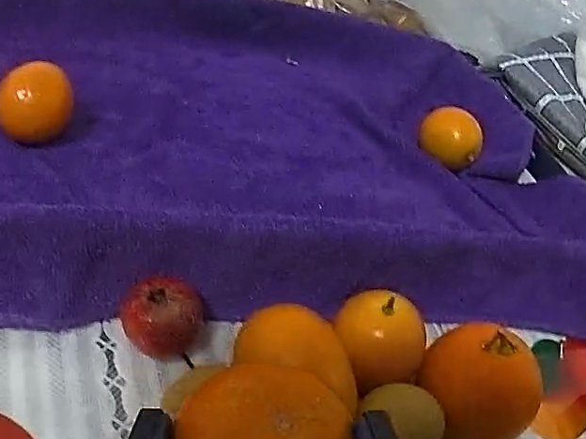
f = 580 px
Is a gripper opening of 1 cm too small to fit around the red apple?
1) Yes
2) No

1) Yes

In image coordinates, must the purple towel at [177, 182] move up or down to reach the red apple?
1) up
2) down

2) down

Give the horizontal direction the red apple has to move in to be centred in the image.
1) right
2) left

1) right

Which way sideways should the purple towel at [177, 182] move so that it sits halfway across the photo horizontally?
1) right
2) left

1) right

